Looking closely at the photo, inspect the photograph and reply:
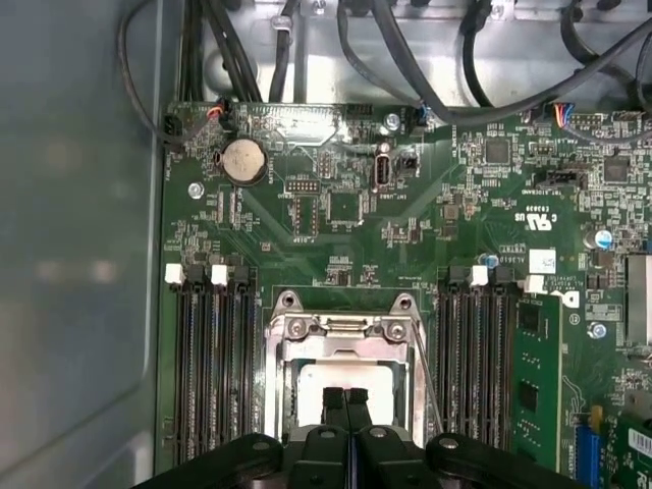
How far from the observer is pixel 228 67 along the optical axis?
20.7 cm

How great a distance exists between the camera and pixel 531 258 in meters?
0.194

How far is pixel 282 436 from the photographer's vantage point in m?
0.188

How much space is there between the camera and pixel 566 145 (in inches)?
7.70

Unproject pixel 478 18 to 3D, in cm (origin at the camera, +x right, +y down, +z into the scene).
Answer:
(7.8, -11.6, 20.2)

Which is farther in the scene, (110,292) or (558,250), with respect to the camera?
(558,250)

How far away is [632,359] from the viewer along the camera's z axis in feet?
0.629

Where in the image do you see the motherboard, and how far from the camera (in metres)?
(336, 225), 0.195 metres

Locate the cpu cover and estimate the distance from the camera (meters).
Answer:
(346, 328), 0.188 meters

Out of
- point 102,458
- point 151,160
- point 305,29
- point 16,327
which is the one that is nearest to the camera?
point 16,327

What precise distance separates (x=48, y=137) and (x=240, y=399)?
0.134m

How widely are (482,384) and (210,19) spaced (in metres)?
0.226

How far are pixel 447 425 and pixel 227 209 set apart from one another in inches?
5.79

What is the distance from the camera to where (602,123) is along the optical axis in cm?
19.6

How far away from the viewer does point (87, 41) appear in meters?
0.136

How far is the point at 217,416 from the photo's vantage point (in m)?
0.191

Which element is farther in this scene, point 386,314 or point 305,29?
point 305,29

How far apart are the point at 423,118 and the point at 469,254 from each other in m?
0.067

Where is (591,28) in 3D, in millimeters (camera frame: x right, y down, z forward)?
(142, -117, 212)
